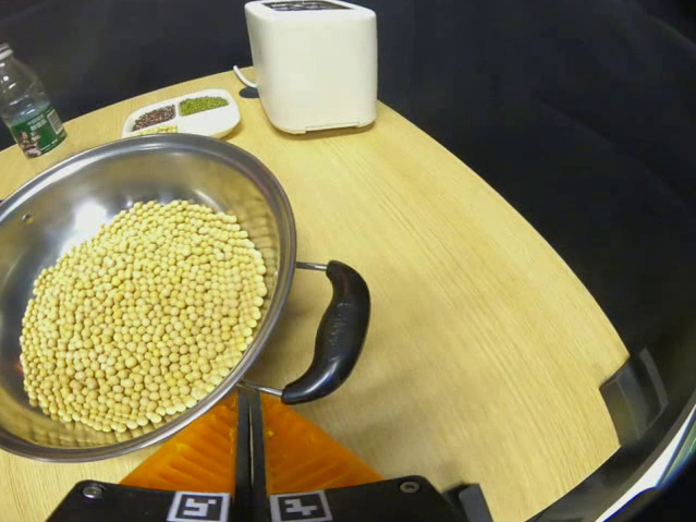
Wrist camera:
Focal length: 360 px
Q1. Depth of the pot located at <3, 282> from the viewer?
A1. about 6.4 inches

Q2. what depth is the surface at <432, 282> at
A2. about 8.9 inches

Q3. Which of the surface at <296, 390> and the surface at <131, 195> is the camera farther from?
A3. the surface at <131, 195>

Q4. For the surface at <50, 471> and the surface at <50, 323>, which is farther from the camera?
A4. the surface at <50, 323>

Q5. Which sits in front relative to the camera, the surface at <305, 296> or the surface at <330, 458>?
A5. the surface at <330, 458>

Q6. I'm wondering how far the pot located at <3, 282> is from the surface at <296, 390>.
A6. about 9.3 inches

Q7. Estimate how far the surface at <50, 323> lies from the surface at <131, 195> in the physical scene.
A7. about 5.0 inches

